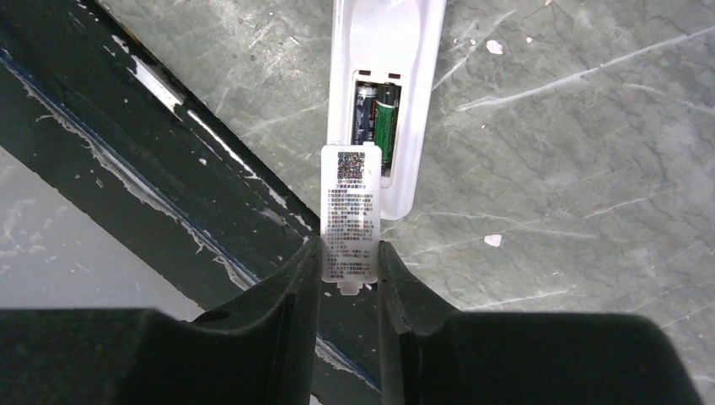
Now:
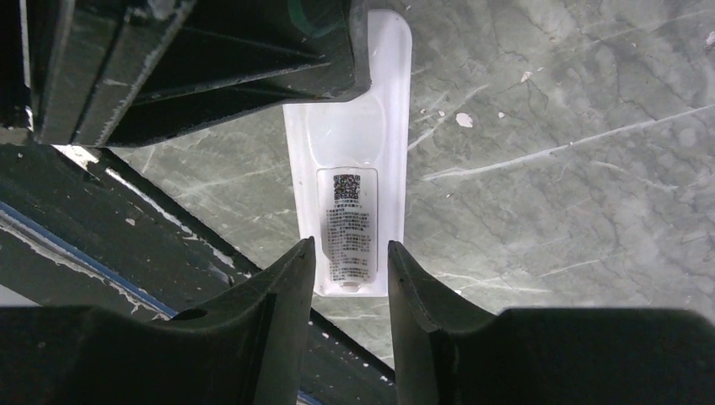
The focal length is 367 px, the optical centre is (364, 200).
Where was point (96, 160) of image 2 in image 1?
[181, 103]
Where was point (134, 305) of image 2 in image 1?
[199, 246]
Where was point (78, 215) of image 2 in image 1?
[162, 156]
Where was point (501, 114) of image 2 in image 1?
[528, 39]
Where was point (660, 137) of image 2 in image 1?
[696, 54]
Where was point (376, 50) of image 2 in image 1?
out of view
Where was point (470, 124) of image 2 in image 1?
[499, 51]
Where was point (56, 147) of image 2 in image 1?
[152, 91]
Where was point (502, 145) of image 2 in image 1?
[532, 71]
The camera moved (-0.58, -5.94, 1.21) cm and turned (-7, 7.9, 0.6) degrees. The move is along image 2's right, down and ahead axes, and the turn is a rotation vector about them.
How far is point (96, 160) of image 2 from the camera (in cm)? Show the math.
In image 1: (181, 103)
Lens distortion: small
Without the rotation = (181, 103) rotated by (7, -7.9, -0.6) degrees = (101, 45)
Disparity in y = 45 − 160 = -115 px
Pixels from centre = 45 − 200 = -155 px
Depth = (focal length × move down − pixels from centre × move ahead) ÷ disparity = (367 × (-5.94) − (-155) × 1.21) ÷ (-115) = (-2179.98 − (-187.55)) ÷ (-115) = -1992.43 ÷ (-115) = 17.3 cm
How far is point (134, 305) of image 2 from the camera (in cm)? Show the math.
In image 1: (199, 246)
Lens distortion: small
Without the rotation = (199, 246) rotated by (7, -7.9, -0.6) degrees = (136, 205)
Disparity in y = 205 − 305 = -100 px
Pixels from centre = 205 − 200 = 5 px
Depth = (focal length × move down − pixels from centre × move ahead) ÷ disparity = (367 × (-5.94) − 5 × 1.21) ÷ (-100) = (-2179.98 − 6.05) ÷ (-100) = -2186.03 ÷ (-100) = 21.9 cm
